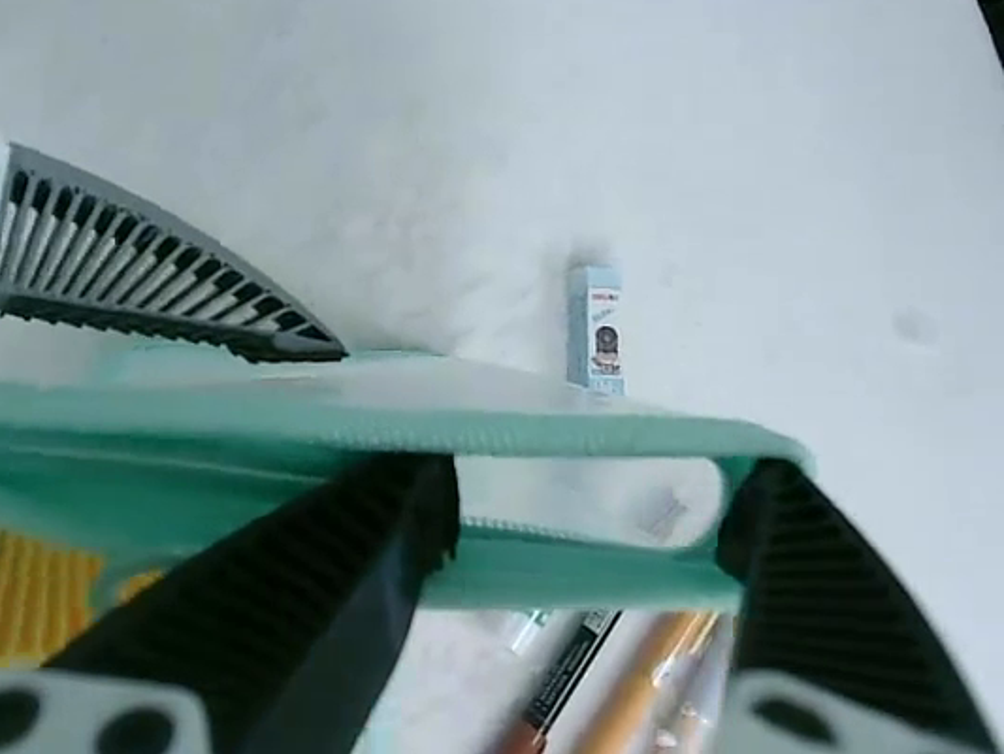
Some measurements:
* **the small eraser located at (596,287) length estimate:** 43 millimeters
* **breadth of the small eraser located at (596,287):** 19 millimeters
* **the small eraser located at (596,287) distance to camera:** 300 millimeters
